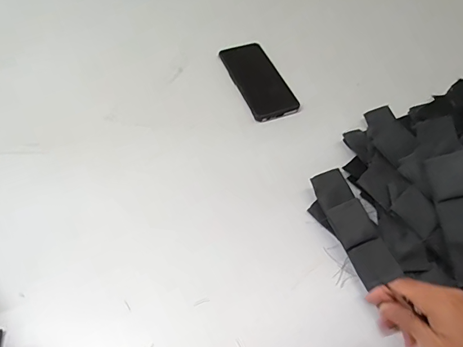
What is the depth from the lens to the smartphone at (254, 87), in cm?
66.2
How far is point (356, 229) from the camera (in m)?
0.482
